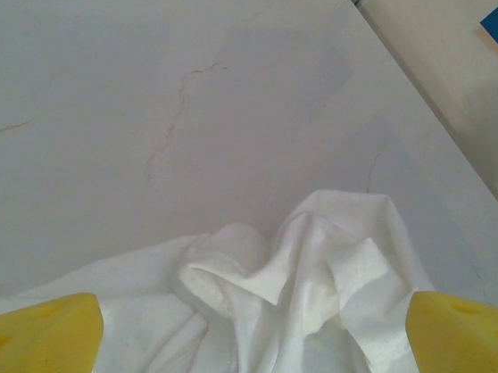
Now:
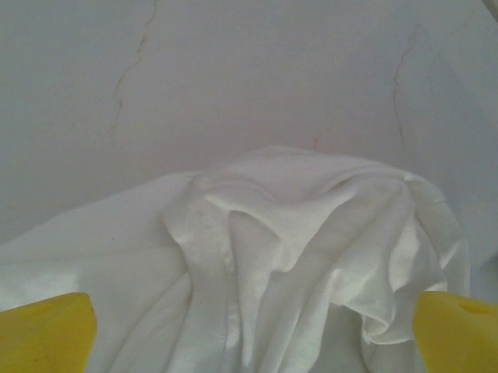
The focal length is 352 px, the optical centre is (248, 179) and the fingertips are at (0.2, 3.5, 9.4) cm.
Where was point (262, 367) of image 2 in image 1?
out of view
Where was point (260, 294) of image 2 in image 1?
[251, 330]
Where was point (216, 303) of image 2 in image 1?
[221, 338]
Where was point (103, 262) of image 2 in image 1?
[127, 305]
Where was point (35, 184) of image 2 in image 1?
[77, 236]
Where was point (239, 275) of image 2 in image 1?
[233, 317]
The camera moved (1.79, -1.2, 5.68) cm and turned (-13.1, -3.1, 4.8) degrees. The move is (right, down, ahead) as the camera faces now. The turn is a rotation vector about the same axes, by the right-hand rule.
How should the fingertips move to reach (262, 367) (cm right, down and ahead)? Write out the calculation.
Same point in image 1: out of view, so can't triangulate
Depth by eye ≈ 16.2 cm
Right of the camera = (x - centre x) · depth / focal length = (262 - 248) · 16.2 / 352 = 0.6 cm
Down from the camera = (y - centre y) · depth / focal length = (367 - 179) · 16.2 / 352 = 8.7 cm
From the fingertips = (right, down, depth) - fingertips = (0.6, 8.7, 16.2) - (0.2, 3.5, 9.4) = (0.4, 5.2, 6.8) cm
Would the fingertips close on that exact spot? no
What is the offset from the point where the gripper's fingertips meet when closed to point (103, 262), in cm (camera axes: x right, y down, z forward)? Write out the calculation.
Same point in image 1: (127, 305)
Lens distortion: small
Corrected for the turn = (127, 305) rotated by (13.1, 3.1, -4.8) degrees = (161, 227)
Disparity in x = 161 - 103 = 58 px
Pixels from centre = 161 - 248 = -87 px
Depth = (focal length · move right - pixels from centre · move ahead) / disparity = (352 · 1.79 - (-87) · 5.68) / 58 = (630.08 - (-494.16)) / 58 = 1124.24 / 58 = 19.4 cm
Right of the camera = (x - centre x) · depth / focal length = (103 - 248) · 19.4 / 352 = -8.0 cm
Down from the camera = (y - centre y) · depth / focal length = (262 - 179) · 19.4 / 352 = 4.6 cm
From the fingertips = (right, down, depth) - fingertips = (-8.0, 4.6, 19.4) - (0.2, 3.5, 9.4) = (-8.2, 1.1, 10.0) cm
Would the fingertips close on that exact spot? no
